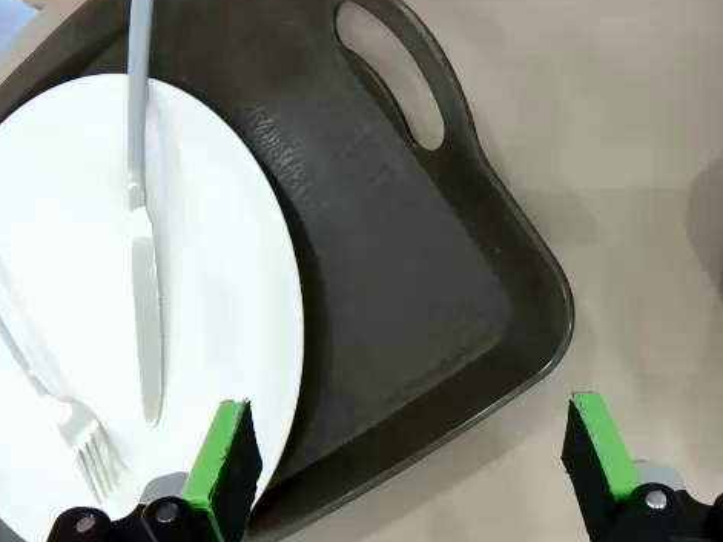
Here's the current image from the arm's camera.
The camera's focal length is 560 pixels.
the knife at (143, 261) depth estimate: 24.7 cm.
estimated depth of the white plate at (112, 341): 25.2 cm.
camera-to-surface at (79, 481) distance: 24.8 cm.
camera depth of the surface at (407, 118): 24.7 cm.
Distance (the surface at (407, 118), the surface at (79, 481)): 24.3 cm.
